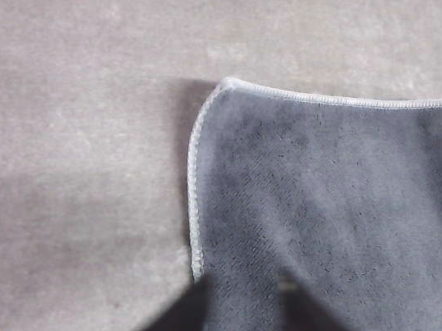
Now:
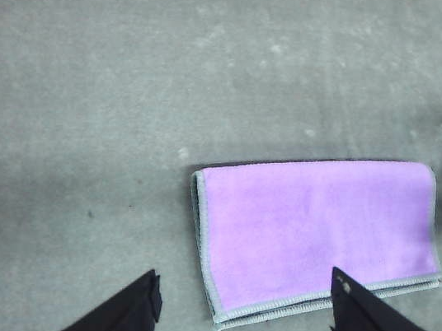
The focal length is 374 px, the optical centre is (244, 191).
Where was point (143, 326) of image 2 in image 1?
on the gripper
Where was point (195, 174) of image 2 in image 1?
hidden
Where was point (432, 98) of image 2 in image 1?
out of view
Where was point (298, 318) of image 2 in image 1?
out of view
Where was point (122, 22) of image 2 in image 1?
[105, 65]
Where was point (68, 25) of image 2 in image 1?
[24, 66]
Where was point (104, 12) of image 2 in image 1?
[79, 50]
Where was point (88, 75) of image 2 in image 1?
[49, 141]
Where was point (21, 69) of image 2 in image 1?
out of view
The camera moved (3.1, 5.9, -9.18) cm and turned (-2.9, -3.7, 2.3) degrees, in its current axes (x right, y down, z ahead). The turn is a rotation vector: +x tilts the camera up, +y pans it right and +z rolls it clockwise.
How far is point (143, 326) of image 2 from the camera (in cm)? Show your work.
Match in image 1: it moves with the camera, so can't triangulate
Depth by eye ≈ 10.6 cm
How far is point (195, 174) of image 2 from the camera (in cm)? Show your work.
Match in image 1: hidden, so can't triangulate
Depth by eye ≈ 29.7 cm
